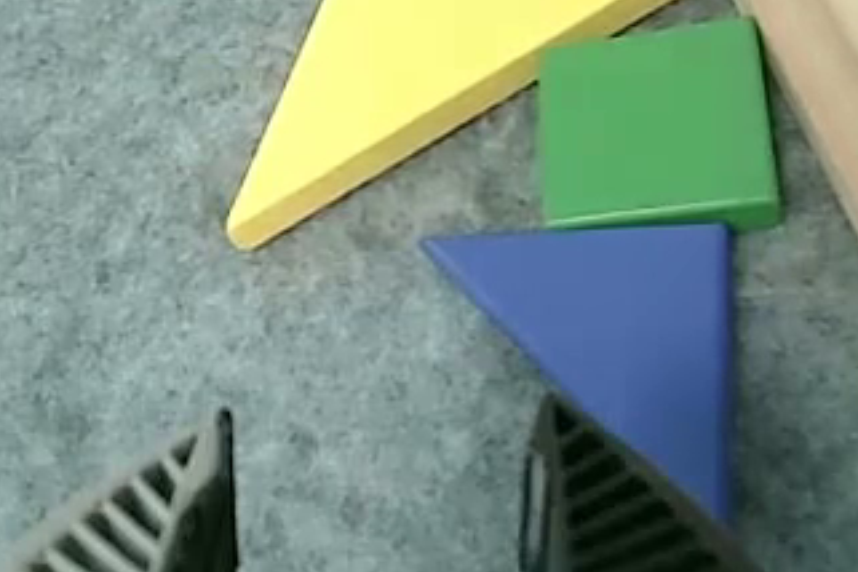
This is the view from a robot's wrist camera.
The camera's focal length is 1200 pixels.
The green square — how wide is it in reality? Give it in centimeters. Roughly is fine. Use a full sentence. To fit around the green square, the fingers should spread 3 centimeters.
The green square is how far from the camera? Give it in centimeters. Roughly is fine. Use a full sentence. From where the picture was taken, the green square is about 18 centimeters away.
